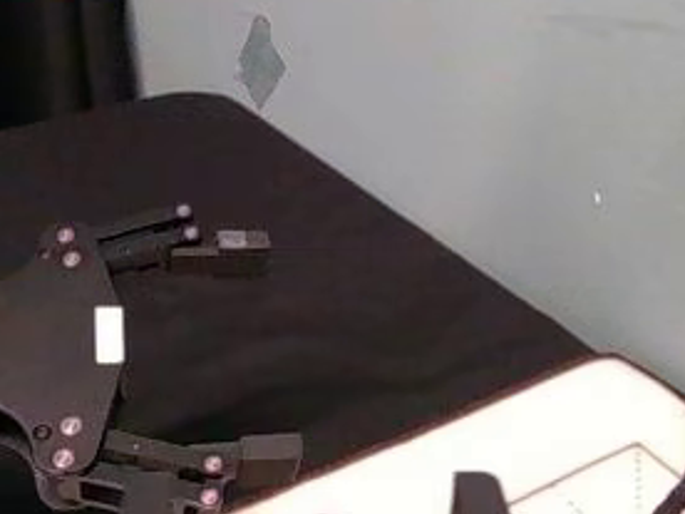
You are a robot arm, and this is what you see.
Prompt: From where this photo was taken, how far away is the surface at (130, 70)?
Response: I'd say 91.1 centimetres.

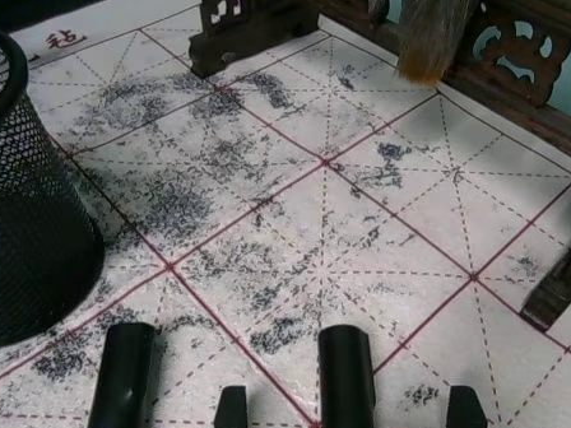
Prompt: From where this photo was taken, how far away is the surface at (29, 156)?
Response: I'd say 18.3 centimetres.

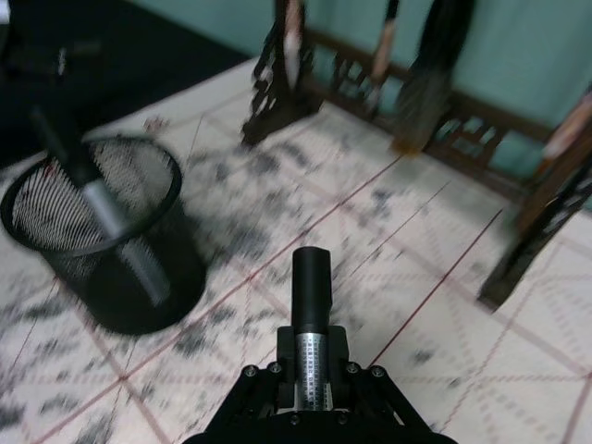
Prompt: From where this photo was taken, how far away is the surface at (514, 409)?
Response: I'd say 19.5 centimetres.

